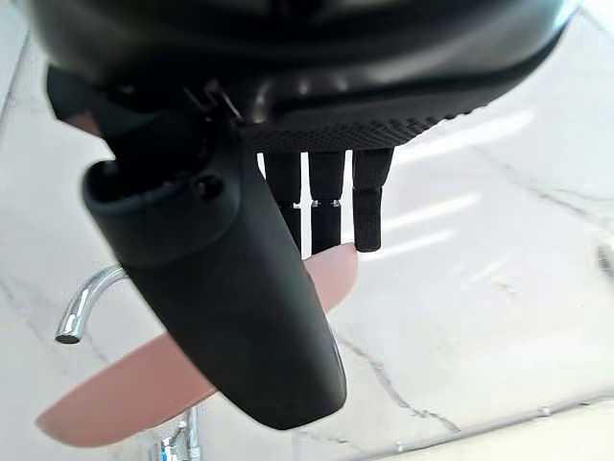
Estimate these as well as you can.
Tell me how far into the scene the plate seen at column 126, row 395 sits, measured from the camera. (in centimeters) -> 8.1 cm
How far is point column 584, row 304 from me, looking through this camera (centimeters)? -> 45.1 cm
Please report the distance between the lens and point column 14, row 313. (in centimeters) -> 60.3 cm
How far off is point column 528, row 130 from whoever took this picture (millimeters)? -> 584 mm
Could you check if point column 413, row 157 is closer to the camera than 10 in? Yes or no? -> No
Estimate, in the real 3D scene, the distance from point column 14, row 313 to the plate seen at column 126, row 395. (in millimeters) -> 786 mm
